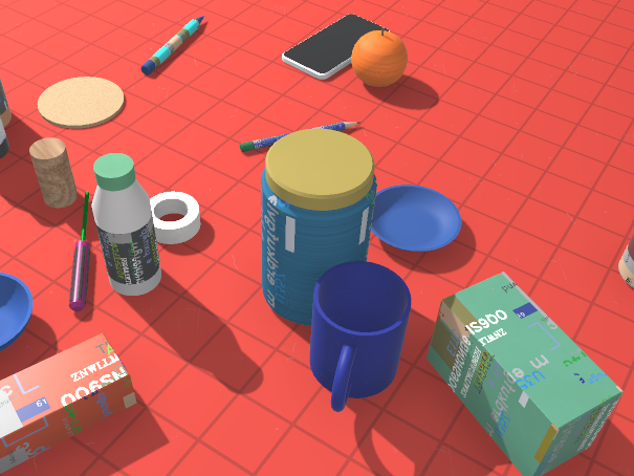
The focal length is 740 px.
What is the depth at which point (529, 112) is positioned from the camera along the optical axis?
860 millimetres

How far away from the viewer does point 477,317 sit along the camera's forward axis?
0.541m

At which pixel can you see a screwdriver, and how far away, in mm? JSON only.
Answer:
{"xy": [81, 266], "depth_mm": 642}

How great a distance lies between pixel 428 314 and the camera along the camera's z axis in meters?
0.640

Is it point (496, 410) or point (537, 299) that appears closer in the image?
point (496, 410)

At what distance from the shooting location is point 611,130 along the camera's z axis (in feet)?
2.764

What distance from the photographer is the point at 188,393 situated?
572 millimetres

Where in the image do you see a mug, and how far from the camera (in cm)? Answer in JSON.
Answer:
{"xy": [359, 309], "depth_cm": 60.7}

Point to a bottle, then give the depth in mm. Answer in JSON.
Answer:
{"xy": [125, 226], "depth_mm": 582}

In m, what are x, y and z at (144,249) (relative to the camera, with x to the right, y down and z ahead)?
(-0.142, 0.009, 0.608)

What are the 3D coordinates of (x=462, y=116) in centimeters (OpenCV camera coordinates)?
(16.5, -13.7, 84.8)

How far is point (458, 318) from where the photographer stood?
54.1cm

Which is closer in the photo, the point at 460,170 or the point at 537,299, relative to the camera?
the point at 537,299

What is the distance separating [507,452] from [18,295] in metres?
0.410

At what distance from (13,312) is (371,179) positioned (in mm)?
318

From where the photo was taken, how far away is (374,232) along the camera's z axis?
26.96 inches

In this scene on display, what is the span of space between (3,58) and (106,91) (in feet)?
0.494

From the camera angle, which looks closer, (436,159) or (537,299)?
(537,299)

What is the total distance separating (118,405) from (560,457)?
326 mm

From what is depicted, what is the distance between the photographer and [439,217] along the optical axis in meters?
0.719
